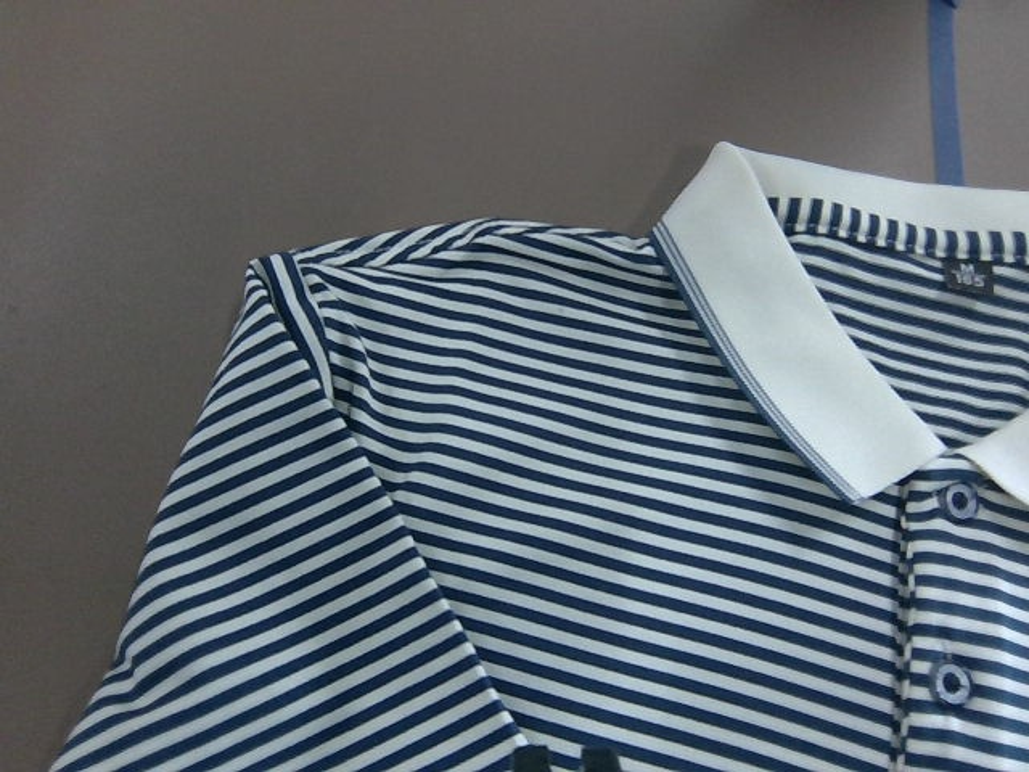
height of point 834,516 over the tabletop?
Its height is 0.0in.
